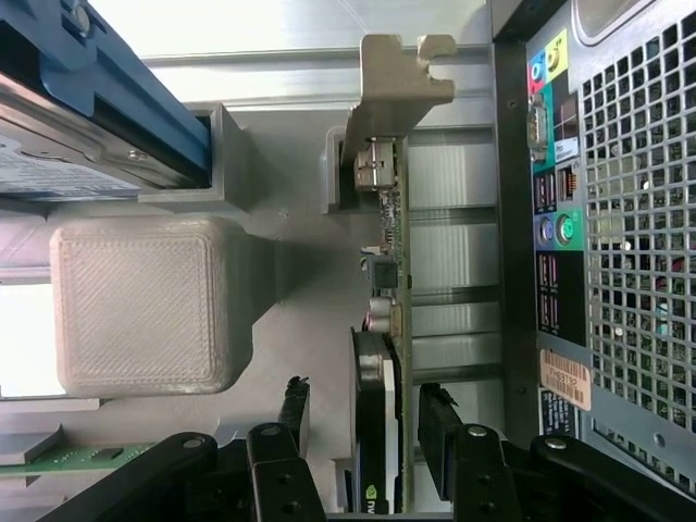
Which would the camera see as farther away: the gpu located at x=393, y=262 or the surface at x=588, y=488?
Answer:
The gpu located at x=393, y=262
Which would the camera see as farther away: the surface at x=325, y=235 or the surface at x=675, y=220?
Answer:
The surface at x=325, y=235
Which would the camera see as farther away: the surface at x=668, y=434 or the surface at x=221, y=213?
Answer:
The surface at x=221, y=213
